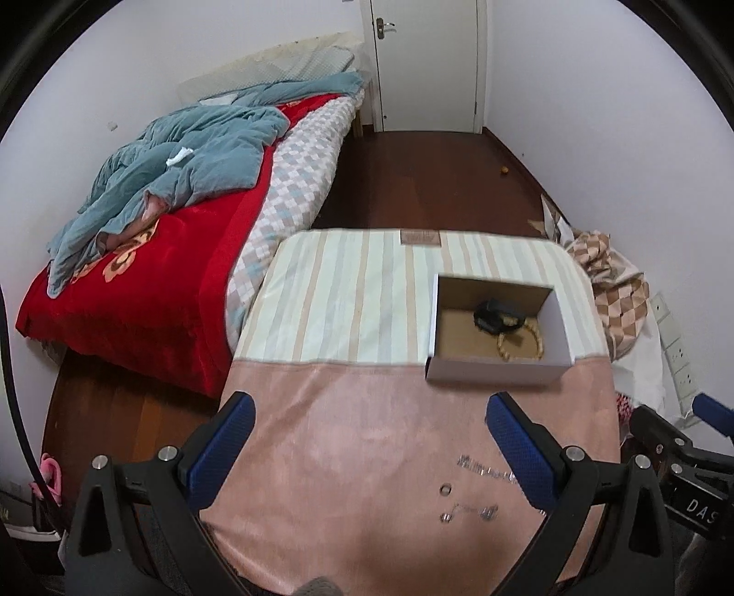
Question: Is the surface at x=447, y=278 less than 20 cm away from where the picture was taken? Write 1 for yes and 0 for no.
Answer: 0

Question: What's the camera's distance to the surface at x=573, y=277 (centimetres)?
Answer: Roughly 41.8 cm.

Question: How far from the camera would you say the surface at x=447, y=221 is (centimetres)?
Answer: Roughly 125.0 cm.

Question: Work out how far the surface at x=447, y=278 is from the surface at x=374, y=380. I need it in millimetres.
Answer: Roughly 165 mm.

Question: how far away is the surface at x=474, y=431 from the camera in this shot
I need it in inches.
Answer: Roughly 12.0 in.

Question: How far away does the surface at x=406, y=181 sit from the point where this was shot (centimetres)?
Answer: Roughly 149.1 cm.

